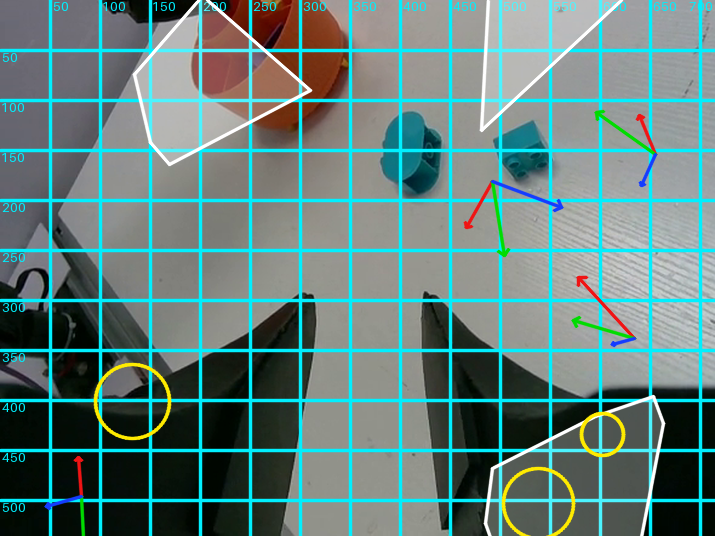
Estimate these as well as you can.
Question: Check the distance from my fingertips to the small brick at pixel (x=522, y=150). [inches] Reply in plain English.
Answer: 9.0 inches in a straight line.

